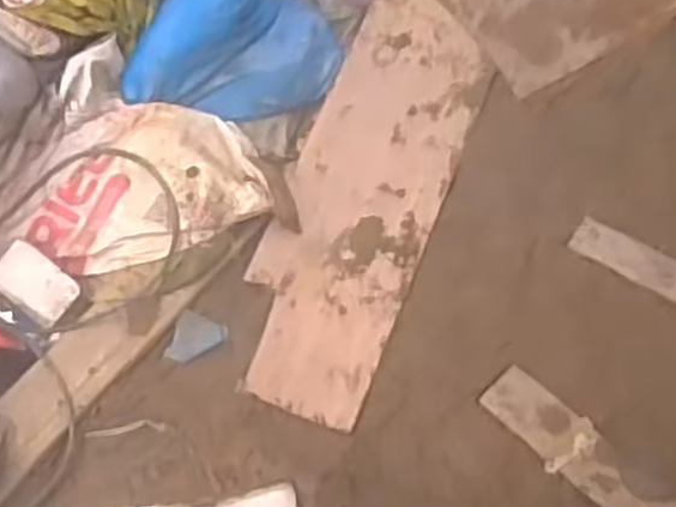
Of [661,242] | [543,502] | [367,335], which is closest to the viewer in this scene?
[543,502]

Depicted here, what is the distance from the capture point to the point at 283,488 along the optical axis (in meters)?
1.521

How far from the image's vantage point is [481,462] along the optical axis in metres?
1.578

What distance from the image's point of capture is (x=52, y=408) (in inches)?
60.03

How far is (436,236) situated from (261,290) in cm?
36.8

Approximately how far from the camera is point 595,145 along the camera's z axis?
1.962m

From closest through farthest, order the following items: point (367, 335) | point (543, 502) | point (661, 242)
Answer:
1. point (543, 502)
2. point (367, 335)
3. point (661, 242)

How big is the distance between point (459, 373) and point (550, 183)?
0.463m

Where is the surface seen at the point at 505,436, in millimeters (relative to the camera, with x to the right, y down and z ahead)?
(296, 330, 1596)

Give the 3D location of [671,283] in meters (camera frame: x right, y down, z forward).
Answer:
(0.640, 0.065, 1.804)

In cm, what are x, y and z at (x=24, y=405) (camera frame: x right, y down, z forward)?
(-56.2, 27.1, 152.2)

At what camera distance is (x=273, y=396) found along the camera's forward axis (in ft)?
5.251

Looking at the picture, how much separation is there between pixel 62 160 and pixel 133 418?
547mm

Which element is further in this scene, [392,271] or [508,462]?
[392,271]

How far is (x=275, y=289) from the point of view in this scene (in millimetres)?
1705

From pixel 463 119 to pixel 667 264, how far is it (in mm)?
504

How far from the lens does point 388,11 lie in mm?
2045

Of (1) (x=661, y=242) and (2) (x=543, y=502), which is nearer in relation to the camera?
(2) (x=543, y=502)

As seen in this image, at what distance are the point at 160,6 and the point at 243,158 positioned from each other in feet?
1.256

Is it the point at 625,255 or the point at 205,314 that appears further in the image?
the point at 625,255

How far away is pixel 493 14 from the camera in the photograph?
2.078 metres

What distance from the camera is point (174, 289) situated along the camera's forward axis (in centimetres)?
165.4

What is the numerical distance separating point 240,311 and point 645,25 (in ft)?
3.661
